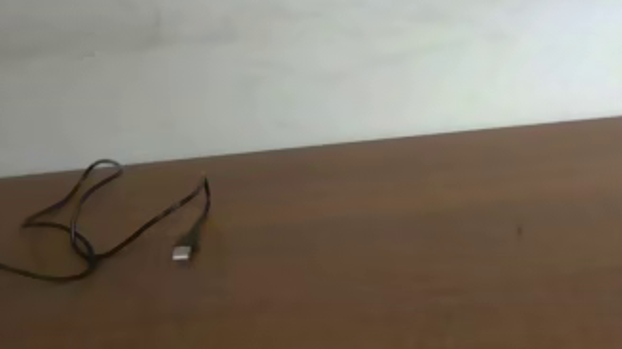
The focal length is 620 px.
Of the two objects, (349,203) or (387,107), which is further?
(387,107)

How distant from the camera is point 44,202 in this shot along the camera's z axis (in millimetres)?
586

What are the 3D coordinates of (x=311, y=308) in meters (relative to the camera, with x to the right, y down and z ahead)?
(0.001, 0.087, 0.396)

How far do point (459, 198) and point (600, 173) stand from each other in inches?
4.95

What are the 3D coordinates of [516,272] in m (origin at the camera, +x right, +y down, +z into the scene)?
(0.139, 0.066, 0.404)

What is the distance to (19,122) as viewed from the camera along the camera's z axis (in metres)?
0.637

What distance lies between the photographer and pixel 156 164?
0.640 m

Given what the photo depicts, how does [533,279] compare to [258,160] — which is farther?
[258,160]

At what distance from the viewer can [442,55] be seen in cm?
59.7

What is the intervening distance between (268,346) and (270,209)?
0.562 feet

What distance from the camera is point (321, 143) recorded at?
640 millimetres

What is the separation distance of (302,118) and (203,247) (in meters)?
0.200

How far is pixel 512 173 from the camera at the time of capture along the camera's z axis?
52.8 cm

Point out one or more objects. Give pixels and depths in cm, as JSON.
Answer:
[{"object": "white wall", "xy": [353, 6], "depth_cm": 58.0}]

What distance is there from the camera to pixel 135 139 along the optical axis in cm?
64.2

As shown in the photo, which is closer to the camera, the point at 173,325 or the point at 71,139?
the point at 173,325

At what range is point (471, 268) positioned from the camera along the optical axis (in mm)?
412

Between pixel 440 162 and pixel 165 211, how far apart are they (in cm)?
25.1
